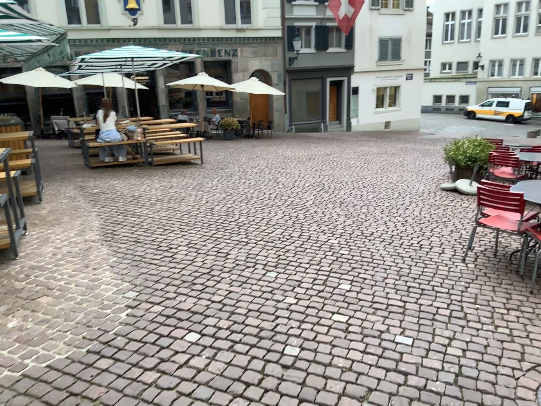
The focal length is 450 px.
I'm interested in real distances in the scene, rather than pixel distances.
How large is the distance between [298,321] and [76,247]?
2573 mm

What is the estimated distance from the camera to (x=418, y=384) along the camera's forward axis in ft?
7.91

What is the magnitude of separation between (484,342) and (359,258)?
1.69 meters

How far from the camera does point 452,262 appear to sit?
4.36m

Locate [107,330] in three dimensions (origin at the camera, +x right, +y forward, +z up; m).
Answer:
(-1.02, 2.89, -0.82)

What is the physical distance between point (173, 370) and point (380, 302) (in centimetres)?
170

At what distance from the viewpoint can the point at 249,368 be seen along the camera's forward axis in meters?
2.52

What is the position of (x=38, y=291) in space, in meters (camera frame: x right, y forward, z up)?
(-1.76, 3.46, -0.68)

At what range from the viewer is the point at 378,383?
2.42 metres

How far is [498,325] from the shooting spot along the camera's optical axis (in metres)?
3.13

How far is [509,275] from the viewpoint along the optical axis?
4.08m

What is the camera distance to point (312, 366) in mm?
2561

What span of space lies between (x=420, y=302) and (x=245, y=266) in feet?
5.12

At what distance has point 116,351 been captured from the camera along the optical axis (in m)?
2.65

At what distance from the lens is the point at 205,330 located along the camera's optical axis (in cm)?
293

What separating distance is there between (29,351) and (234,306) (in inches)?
52.8

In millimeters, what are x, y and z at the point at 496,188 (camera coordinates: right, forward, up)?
(2028, 3945, 132)

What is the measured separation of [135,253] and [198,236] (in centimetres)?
80
